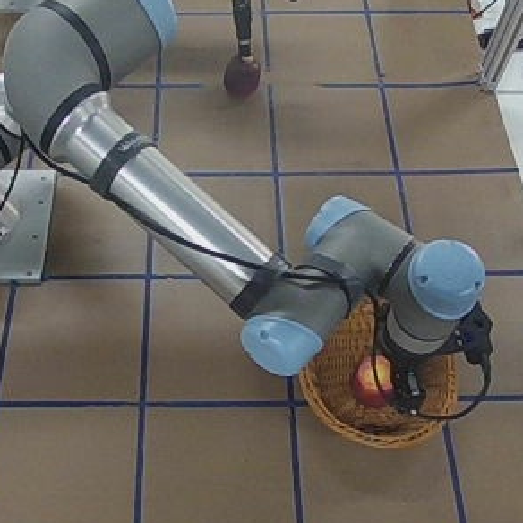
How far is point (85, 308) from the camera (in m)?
1.154
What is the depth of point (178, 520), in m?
0.976
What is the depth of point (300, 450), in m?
1.024
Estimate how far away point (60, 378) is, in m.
1.088
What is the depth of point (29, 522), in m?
0.976
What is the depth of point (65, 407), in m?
1.062
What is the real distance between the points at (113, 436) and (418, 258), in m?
0.570
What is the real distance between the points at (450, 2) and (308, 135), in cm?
55.7
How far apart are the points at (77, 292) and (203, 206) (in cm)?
54.4
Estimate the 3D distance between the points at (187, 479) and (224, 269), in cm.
44.5
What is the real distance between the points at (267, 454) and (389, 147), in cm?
68.8
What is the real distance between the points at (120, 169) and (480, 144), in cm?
93.1
